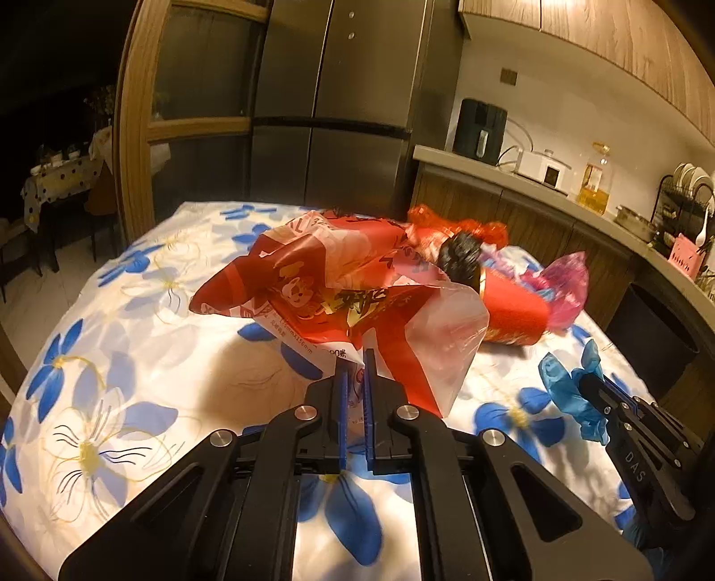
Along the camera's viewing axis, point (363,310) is 11.3 cm out.
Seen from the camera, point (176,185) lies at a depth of 93.0 cm.
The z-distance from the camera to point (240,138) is 109.2 cm.
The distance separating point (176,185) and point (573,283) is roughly 130.7 cm.
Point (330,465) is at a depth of 6.4 cm.
